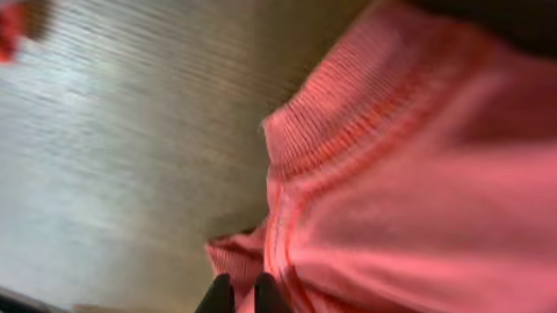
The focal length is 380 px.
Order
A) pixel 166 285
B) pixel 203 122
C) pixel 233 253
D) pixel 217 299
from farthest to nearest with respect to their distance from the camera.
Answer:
pixel 166 285 > pixel 233 253 > pixel 203 122 > pixel 217 299

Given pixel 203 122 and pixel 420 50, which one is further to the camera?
pixel 203 122

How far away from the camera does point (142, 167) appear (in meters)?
0.145

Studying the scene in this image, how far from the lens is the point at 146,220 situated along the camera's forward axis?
0.167m

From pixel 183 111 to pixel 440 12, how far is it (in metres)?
0.079

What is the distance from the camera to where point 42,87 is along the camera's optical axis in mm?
129

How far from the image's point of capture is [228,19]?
0.101 m

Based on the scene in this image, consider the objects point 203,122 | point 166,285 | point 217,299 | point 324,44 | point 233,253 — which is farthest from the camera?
point 166,285

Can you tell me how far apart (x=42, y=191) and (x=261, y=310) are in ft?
0.482

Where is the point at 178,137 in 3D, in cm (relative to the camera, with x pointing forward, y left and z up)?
(13.2, 3.6, 0.7)

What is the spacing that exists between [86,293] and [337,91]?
220 mm

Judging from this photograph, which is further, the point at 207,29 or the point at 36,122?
the point at 36,122

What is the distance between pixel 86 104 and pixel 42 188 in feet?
0.215

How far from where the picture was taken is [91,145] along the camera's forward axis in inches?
5.63

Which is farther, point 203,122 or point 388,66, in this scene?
point 203,122

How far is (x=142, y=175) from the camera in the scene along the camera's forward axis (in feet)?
0.487

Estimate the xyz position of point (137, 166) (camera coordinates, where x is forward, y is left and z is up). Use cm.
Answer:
(14.5, 5.6, -0.4)

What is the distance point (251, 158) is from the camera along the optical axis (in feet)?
0.431

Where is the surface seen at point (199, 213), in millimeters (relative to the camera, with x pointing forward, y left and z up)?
(157, 34, -24)

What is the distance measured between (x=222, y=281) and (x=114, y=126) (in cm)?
7.9

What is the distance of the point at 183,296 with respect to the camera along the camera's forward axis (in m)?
0.206

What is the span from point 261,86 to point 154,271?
5.18 inches

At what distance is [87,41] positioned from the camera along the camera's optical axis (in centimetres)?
11.3
